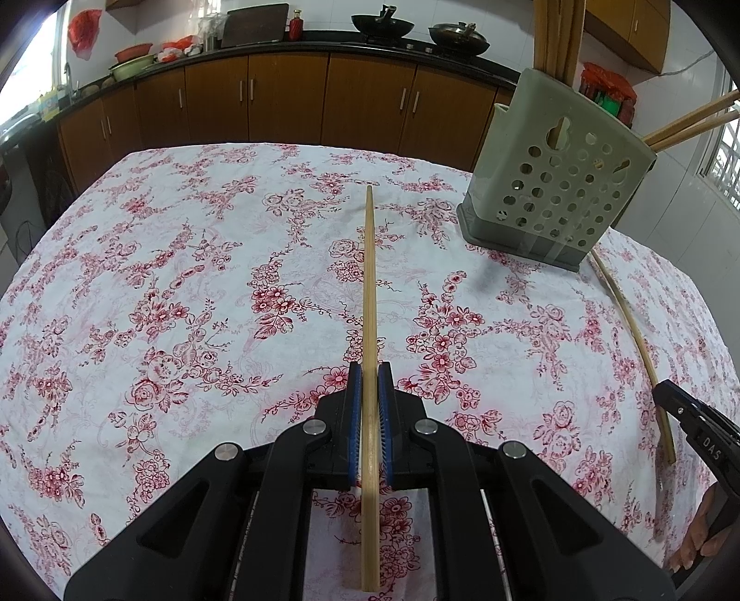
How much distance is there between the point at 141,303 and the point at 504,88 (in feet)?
4.79

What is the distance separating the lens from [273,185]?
0.23 m

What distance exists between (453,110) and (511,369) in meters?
1.32

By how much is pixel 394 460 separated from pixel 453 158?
1.45 m

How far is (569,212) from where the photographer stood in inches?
6.98

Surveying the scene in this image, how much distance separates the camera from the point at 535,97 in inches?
4.54

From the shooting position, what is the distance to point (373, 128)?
1156 mm

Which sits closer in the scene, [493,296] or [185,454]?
[185,454]

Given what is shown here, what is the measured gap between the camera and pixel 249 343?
5.22 inches

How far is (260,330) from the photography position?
13.8cm

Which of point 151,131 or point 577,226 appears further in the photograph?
point 151,131

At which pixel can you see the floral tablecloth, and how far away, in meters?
(162, 296), 0.139 meters

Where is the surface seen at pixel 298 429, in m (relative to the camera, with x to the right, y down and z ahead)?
(-0.021, 0.038, 0.076)

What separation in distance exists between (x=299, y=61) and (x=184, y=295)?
1.30 m

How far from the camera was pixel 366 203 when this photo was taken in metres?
0.22

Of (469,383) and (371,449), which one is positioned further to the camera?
(469,383)

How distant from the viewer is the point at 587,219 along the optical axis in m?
0.18

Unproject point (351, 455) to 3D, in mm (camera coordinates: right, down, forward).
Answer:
(-5, 42, 69)

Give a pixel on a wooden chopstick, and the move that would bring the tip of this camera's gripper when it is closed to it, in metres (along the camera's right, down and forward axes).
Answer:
[369, 287], offset (0.000, -0.042, 0.027)
